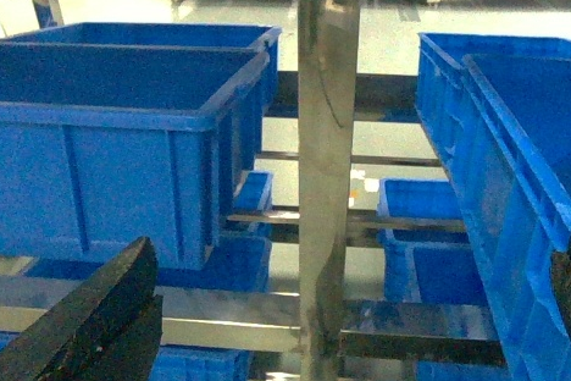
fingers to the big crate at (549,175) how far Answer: 0.320 m.
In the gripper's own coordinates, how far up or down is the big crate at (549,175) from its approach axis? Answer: 0.147 m down.
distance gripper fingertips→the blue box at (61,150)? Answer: 0.423 m.
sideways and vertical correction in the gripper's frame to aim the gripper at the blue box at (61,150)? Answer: 0.240 m left and 0.171 m down.
